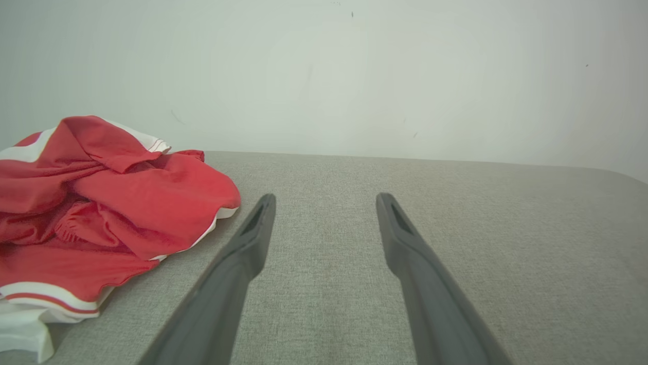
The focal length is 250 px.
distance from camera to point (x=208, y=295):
6.1 cm
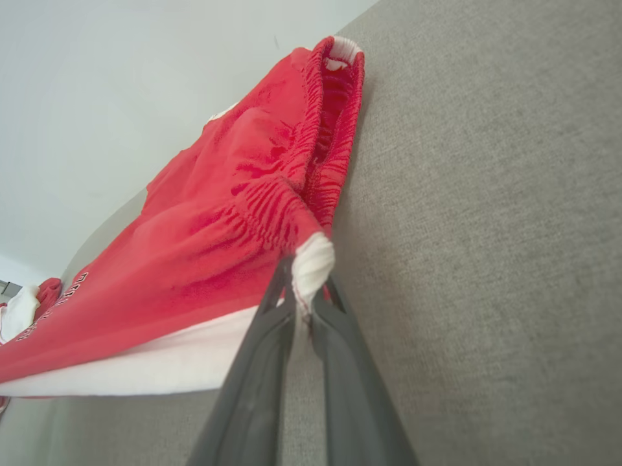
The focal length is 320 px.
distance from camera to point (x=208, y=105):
60.0 cm
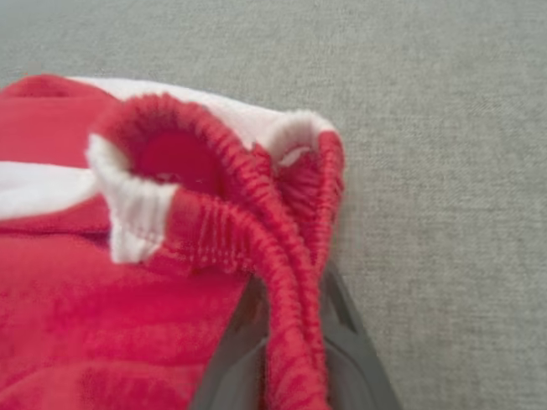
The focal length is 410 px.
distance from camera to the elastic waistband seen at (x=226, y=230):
9.0 cm
